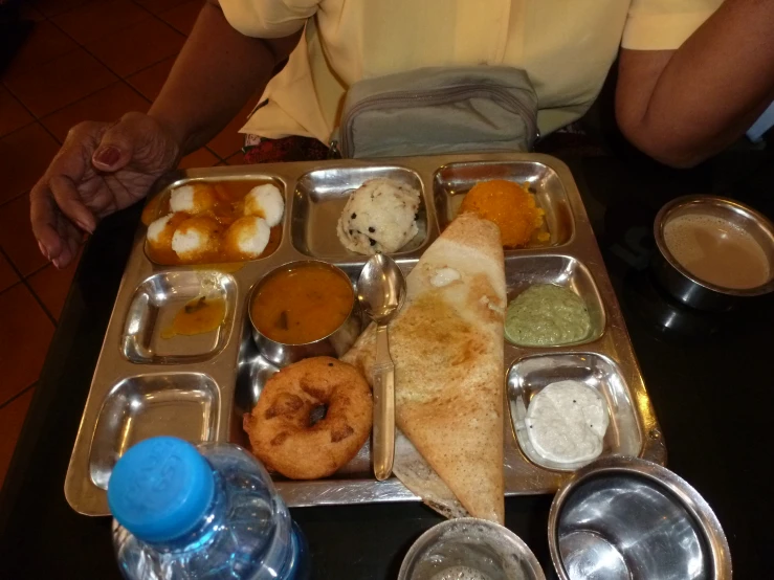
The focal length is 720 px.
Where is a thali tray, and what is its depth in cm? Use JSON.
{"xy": [237, 367], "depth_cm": 48.6}
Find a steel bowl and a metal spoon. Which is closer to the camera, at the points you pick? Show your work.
Steel bowl: pixel (469, 553), depth ≈ 38.6 cm
Metal spoon: pixel (382, 310), depth ≈ 50.1 cm
Compare the depths: 38.6 < 50.1
Answer: steel bowl
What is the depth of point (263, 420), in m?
0.44
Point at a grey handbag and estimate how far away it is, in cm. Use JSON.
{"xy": [439, 112], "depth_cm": 56.1}
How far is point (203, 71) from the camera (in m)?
0.61
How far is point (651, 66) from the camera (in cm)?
54.9
